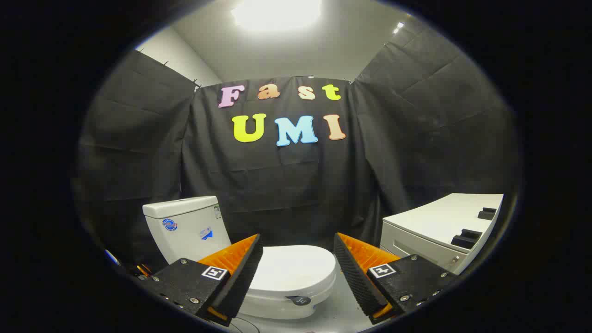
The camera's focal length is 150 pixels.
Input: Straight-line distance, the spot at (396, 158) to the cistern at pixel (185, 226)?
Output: 1271 millimeters
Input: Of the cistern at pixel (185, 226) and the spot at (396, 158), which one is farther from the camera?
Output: the spot at (396, 158)
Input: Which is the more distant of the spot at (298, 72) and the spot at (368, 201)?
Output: the spot at (298, 72)
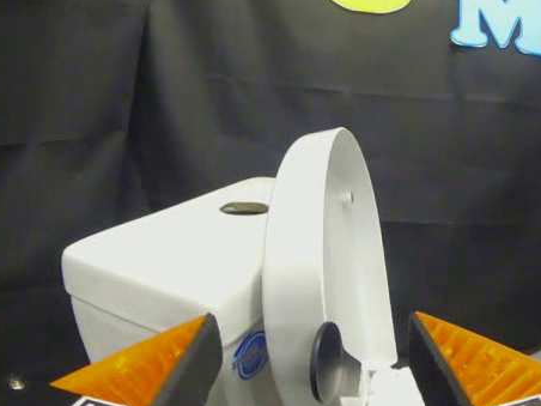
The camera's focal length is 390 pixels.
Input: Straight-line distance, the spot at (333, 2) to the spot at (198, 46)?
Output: 424 millimeters
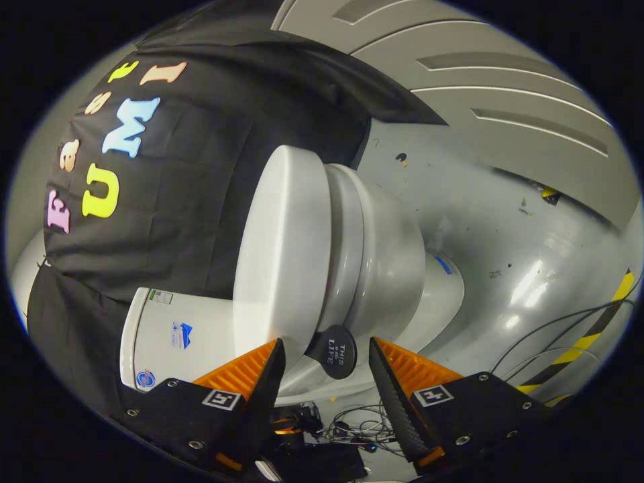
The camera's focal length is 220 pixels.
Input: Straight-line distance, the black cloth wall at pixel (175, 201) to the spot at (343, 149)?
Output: 862 millimeters
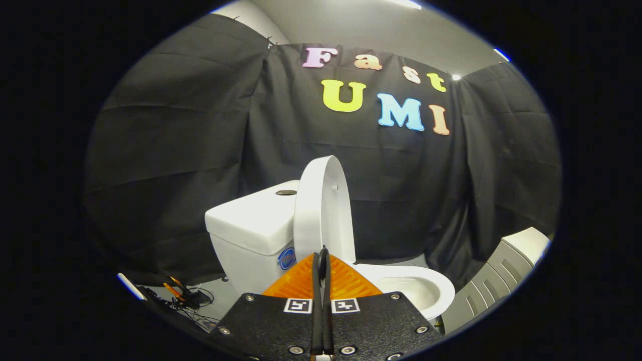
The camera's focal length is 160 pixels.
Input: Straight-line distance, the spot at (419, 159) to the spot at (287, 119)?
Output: 985 millimeters
